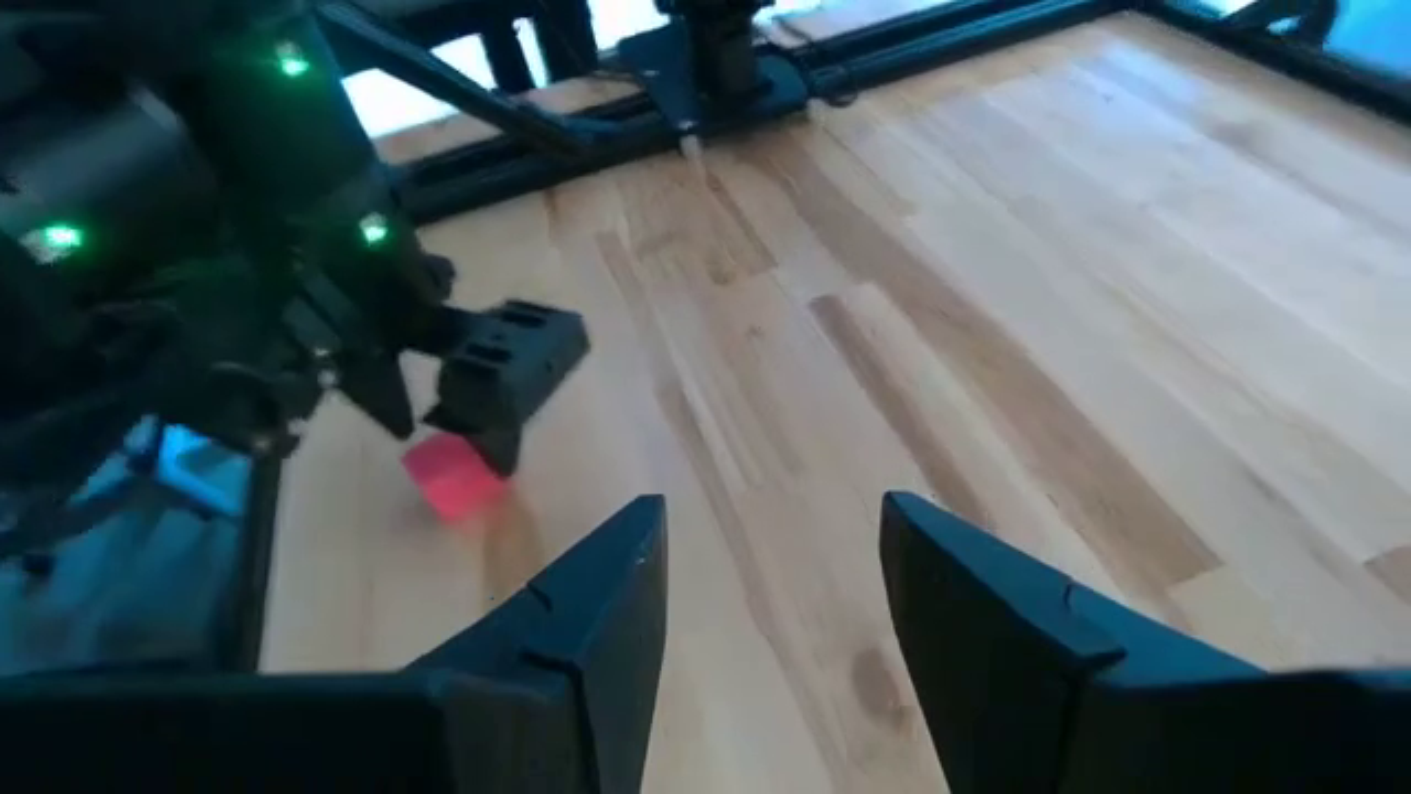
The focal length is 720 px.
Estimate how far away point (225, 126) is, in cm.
21.3
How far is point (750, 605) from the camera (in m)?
0.311
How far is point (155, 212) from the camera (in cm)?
19.2
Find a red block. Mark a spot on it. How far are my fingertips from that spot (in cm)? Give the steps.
Where the fingertips would meet: at (790, 517), depth ≈ 10.9 cm
Red block: at (457, 484), depth ≈ 35.5 cm
Ahead = object depth − fingertip depth = 35.5 − 10.9 = 24.6 cm
Right of the fingertips ≈ -14.2 cm
Down from the fingertips ≈ 2.6 cm
Straight-line distance = √(ahead² + right² + down²) = √(24.6² + (-14.2)² + 2.6²) = 28.5 cm
